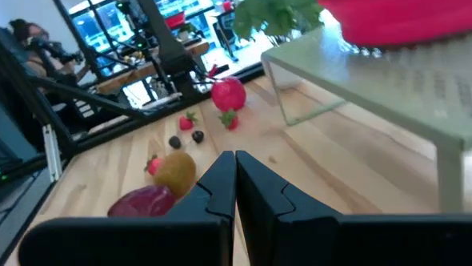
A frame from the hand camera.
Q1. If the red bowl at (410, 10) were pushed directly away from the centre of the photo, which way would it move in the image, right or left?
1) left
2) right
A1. 2

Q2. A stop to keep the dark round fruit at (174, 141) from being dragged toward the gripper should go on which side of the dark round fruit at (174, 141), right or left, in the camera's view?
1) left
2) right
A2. 2

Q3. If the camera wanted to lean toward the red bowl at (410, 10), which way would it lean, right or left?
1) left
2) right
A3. 2

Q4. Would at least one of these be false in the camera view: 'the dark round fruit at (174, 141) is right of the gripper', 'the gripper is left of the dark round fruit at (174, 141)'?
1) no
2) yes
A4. 2

